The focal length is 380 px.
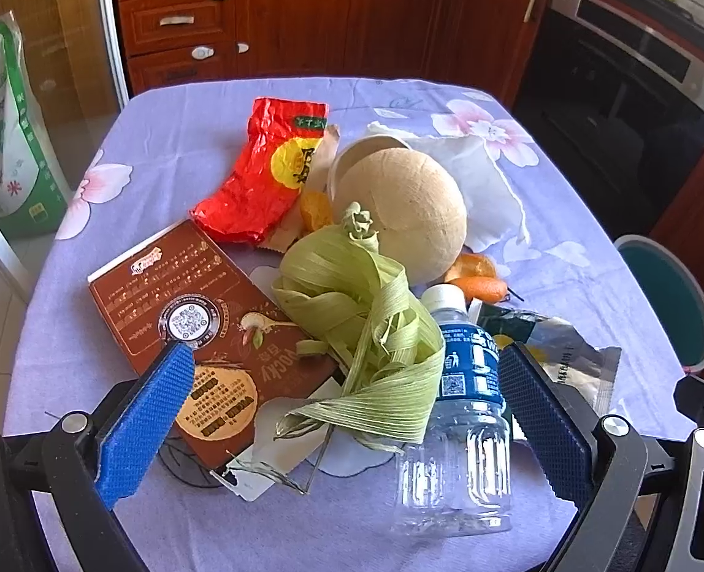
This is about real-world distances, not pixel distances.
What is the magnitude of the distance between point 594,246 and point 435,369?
31.8 centimetres

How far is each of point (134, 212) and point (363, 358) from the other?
0.893 feet

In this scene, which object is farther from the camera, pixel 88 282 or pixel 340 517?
pixel 88 282

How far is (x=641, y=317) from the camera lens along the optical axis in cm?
30.2

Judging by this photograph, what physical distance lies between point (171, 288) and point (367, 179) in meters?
0.16

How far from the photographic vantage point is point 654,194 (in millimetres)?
614

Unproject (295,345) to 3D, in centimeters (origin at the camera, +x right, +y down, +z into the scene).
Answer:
(-3.5, 3.7, 23.1)

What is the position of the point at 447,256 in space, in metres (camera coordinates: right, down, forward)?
(0.067, -0.020, 0.259)

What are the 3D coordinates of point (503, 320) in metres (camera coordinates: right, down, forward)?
(0.111, 0.028, 0.260)

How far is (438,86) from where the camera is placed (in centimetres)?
53.8

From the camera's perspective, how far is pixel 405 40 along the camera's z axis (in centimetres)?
124.2

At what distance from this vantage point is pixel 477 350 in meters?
0.20

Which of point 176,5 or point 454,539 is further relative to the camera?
point 176,5

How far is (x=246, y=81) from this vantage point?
489 mm

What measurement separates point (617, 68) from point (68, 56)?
4.543ft

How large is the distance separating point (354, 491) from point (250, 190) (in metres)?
0.26

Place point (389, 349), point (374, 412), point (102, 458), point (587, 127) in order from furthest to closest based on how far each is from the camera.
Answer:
point (587, 127) > point (389, 349) > point (374, 412) > point (102, 458)

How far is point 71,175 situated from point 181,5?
67.4 cm

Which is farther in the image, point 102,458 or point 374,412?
point 374,412

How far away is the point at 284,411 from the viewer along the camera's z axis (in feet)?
0.68

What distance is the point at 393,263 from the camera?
213 mm

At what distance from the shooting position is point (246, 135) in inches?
15.73

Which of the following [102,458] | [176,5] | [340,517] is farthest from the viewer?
[176,5]
